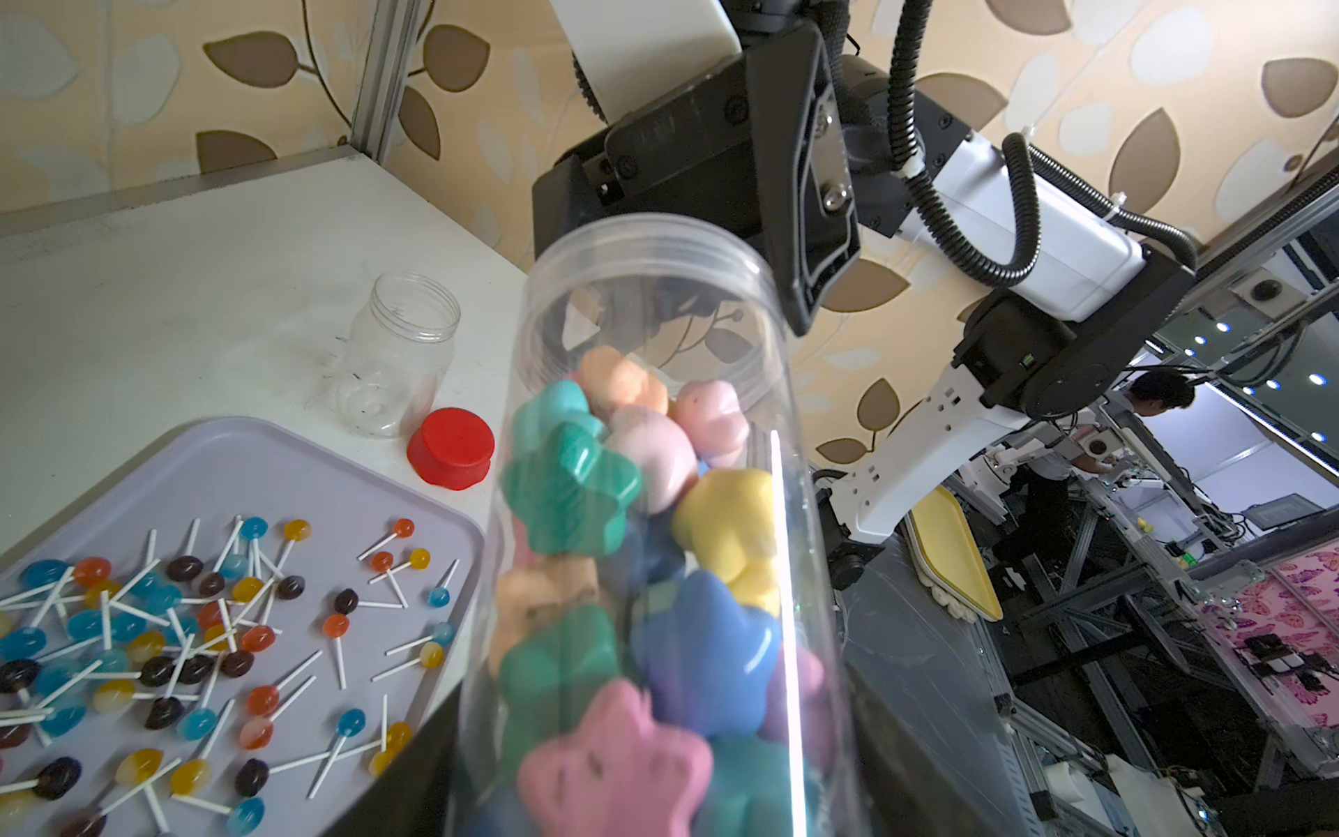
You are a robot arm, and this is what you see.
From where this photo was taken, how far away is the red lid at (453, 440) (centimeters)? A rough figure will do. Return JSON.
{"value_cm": 43}

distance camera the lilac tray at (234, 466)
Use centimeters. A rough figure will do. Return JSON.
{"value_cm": 34}

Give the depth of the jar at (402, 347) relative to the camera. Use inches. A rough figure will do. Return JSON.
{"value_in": 14}

